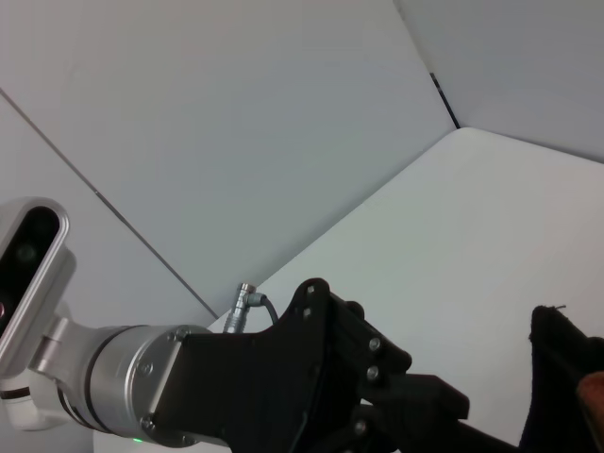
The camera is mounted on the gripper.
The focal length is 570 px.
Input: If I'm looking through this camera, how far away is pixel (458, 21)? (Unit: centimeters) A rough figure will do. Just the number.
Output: 61
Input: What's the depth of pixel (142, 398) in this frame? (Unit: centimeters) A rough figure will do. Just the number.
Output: 25
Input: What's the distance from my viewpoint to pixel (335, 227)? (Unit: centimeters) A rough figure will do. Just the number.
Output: 72
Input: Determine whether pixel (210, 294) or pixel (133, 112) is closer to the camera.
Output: pixel (133, 112)
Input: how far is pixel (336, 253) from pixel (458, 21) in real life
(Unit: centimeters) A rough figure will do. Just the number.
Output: 29
